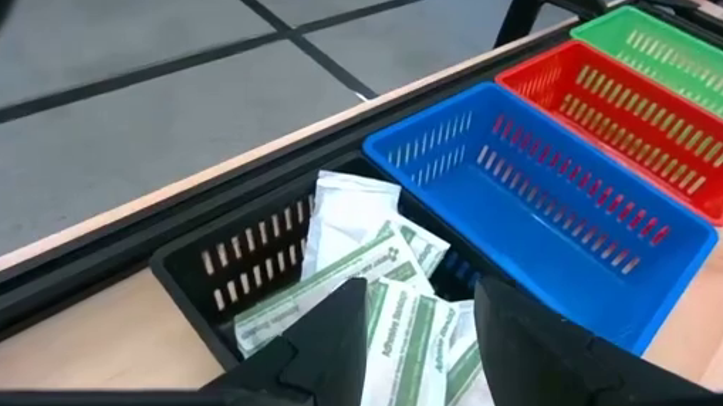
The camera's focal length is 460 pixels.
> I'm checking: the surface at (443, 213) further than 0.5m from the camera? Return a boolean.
False
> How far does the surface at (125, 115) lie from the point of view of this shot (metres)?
1.61m.
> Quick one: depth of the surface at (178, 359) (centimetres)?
20cm.
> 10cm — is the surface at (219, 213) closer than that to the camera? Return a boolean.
False
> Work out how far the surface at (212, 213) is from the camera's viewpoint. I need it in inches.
9in.
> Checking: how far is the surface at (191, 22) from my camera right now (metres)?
2.07m.
